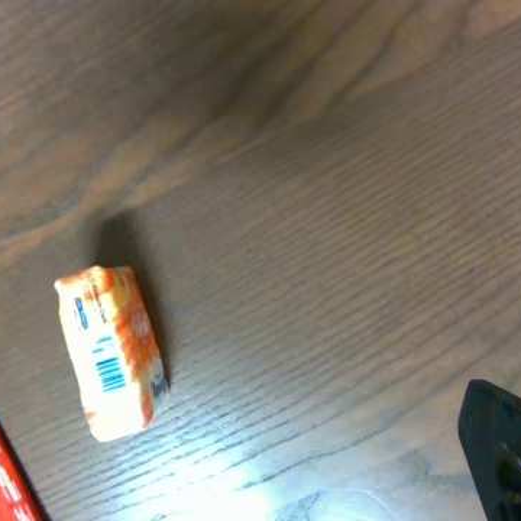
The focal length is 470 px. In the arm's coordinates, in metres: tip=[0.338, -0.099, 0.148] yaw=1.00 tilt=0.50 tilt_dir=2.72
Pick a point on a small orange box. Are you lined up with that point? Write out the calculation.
Small orange box: at (112, 350)
Going straight down, the gripper lands at: (237, 342)
Error right in the picture ~ -0.052 m
Error up in the picture ~ 0.002 m
Picture right, in the arm's axes = (cos(yaw), sin(yaw)) = (cos(1.00), sin(1.00)) = (0.540, 0.841)
Picture up, in the arm's axes = (-sin(yaw), cos(yaw)) = (-0.841, 0.540)
Move = error right * picture right + error up * picture up = -0.052 * (0.540, 0.841) + 0.002 * (-0.841, 0.540) = (-0.030, -0.043) m
Target = tip + move = (0.338, -0.099) + (-0.030, -0.043) = (0.308, -0.142) m
Distance to move = sqrt((-0.030)**2 + (-0.043)**2) = 0.052 m
Lined up (within 0.02 m)? 0.052 >= 0.02, so no
